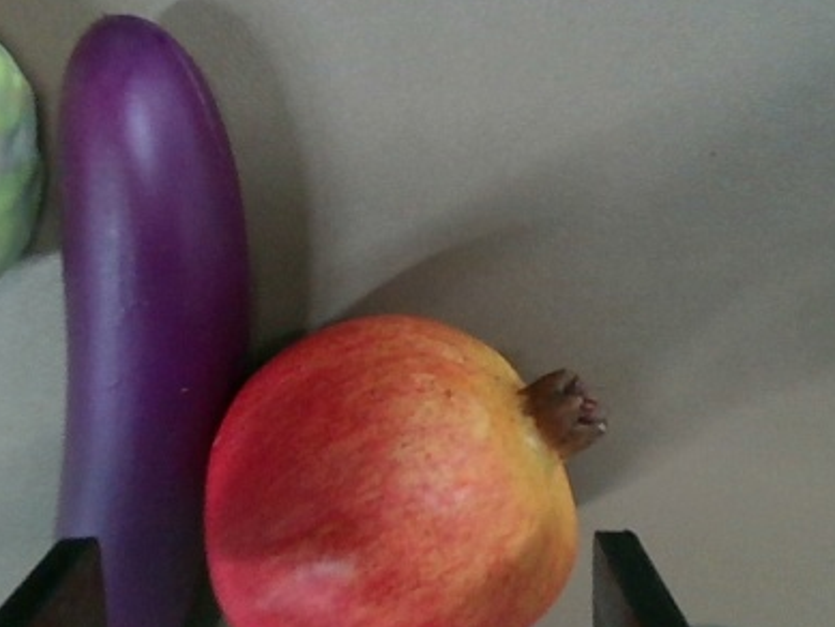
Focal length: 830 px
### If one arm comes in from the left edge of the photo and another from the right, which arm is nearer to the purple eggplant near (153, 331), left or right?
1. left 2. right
1

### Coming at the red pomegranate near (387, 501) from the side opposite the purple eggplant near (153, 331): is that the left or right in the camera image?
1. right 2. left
1

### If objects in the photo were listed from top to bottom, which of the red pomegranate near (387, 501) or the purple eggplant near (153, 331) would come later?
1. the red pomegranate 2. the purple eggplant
1

